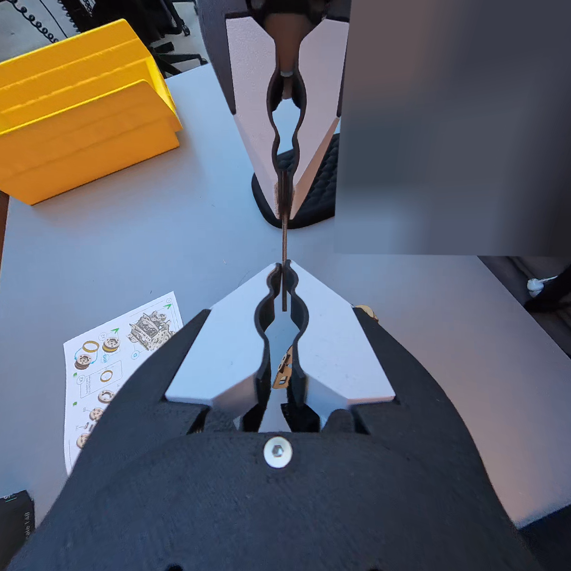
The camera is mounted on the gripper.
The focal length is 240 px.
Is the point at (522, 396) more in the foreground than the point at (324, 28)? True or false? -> False.
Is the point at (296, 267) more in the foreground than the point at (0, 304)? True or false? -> True.
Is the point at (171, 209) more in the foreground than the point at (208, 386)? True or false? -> False.
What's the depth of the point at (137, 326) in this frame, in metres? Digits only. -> 0.285
